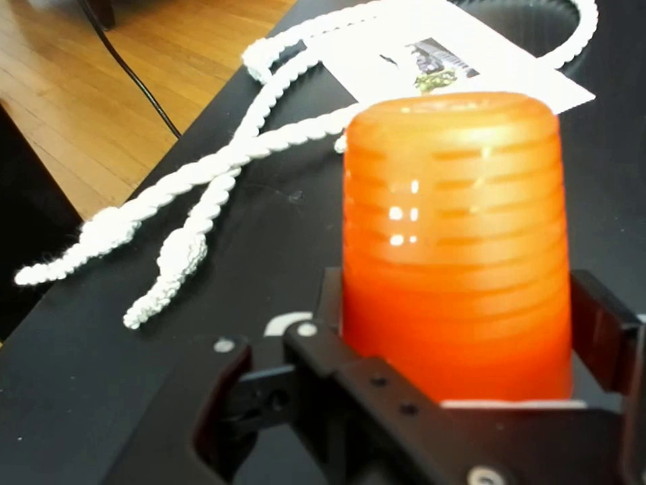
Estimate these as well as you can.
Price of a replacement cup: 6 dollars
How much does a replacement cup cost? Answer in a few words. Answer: 6 dollars
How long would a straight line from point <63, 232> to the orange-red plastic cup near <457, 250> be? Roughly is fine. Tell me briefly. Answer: Around 372 millimetres.
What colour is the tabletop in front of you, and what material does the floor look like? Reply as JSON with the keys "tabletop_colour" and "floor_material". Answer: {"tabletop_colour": "black", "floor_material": "wood"}
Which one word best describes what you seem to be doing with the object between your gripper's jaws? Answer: Grasping
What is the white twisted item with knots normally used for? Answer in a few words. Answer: Tying or pulling things
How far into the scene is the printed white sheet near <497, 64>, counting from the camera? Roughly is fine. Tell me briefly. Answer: About 341 millimetres.
